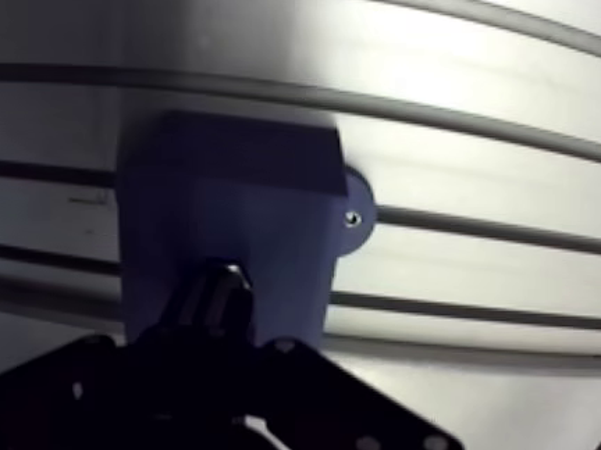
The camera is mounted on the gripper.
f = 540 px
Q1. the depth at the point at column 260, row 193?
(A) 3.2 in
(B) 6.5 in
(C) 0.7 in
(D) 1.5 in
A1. (B) 6.5 in

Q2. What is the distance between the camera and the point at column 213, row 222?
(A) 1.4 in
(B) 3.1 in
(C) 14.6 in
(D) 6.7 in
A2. (D) 6.7 in

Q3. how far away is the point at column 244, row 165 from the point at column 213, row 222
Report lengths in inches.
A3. 0.9 in

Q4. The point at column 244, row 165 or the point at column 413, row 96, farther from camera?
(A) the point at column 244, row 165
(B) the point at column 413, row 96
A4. (B) the point at column 413, row 96

